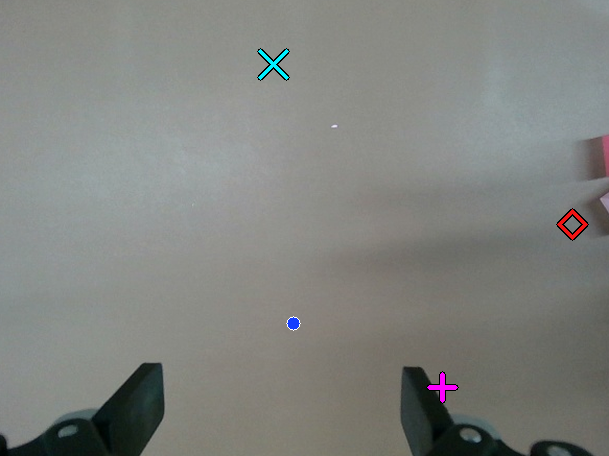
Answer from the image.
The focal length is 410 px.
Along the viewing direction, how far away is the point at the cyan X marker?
About 57.6 cm
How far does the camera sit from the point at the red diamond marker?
About 59.7 cm
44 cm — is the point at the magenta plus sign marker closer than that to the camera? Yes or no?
No
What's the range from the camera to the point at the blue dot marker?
About 62.0 cm
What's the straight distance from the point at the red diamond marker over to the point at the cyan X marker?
About 49.9 cm
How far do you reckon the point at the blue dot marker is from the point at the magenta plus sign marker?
About 25.8 cm
